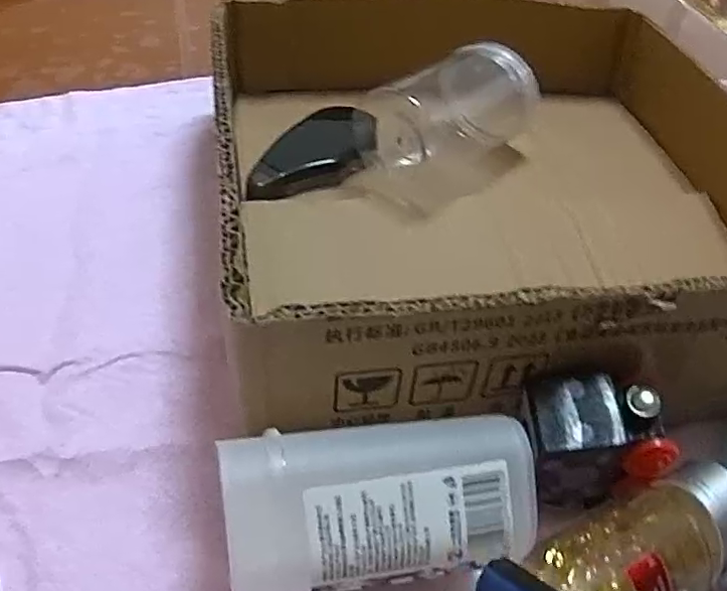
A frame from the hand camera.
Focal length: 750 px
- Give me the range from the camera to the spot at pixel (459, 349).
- Estimated at 21.6 centimeters.
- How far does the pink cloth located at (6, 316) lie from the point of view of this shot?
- Close to 28.8 centimeters.
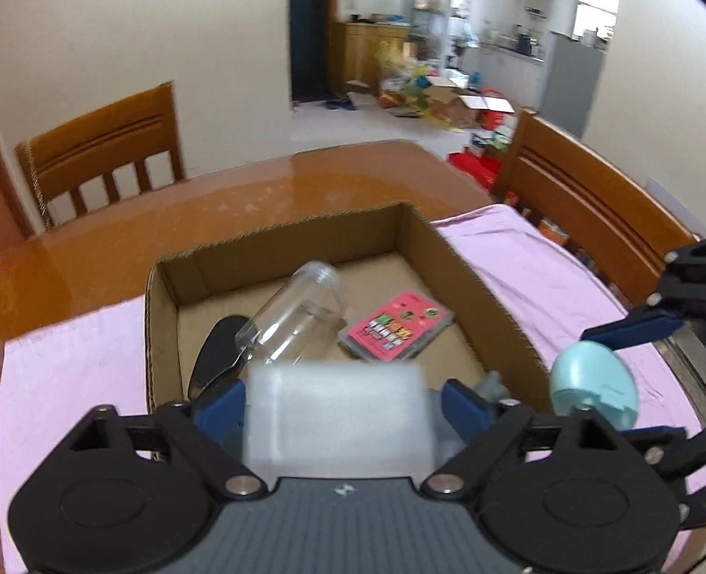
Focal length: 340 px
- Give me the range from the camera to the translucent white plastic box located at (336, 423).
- Estimated at 12.1 centimeters.
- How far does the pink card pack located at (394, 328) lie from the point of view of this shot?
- Close to 27.5 centimeters.
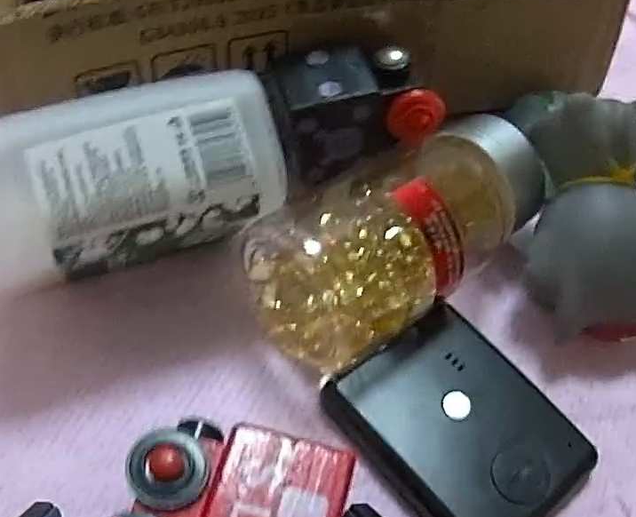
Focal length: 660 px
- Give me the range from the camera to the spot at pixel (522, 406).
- Estimated at 17.3 centimeters.
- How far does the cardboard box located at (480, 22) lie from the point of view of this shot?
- Close to 22.4 centimeters.
